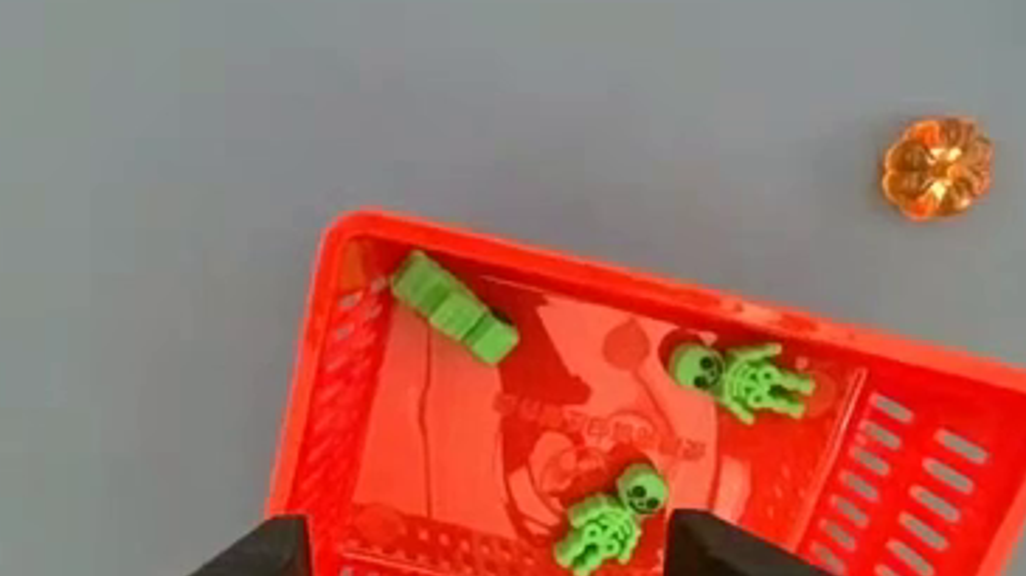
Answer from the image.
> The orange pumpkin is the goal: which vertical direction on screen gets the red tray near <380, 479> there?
up
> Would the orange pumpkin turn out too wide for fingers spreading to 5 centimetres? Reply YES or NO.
NO.
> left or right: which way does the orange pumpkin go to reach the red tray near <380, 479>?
left
